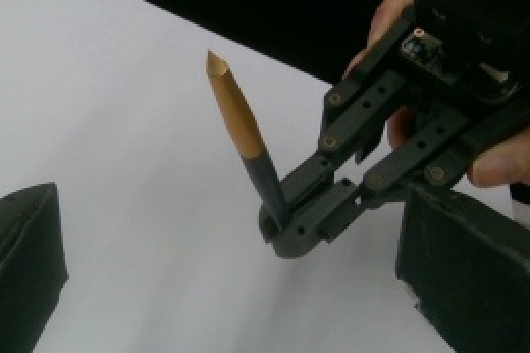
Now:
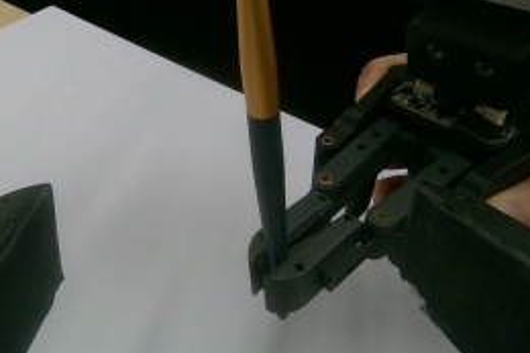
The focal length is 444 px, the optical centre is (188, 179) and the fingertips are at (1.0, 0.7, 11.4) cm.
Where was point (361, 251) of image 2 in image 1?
[359, 209]
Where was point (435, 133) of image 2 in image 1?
[439, 88]
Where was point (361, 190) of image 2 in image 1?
[368, 141]
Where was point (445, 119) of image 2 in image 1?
[449, 75]
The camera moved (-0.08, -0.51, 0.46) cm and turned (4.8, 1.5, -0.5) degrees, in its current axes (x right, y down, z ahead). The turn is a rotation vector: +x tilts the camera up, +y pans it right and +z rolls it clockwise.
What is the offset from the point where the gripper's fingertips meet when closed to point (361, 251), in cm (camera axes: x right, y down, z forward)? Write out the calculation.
Match in image 1: (359, 209)
Lens distortion: too large to triangulate
Depth ≈ 15.5 cm
Right of the camera = (x - centre x) * depth / focal length = (361 - 188) * 15.5 / 444 = 6.0 cm
Down from the camera = (y - centre y) * depth / focal length = (251 - 179) * 15.5 / 444 = 2.5 cm
From the fingertips = (right, down, depth) - fingertips = (6.0, 2.5, 15.5) - (1.0, 0.7, 11.4) = (5.0, 1.8, 4.1) cm
Between the fingers? no
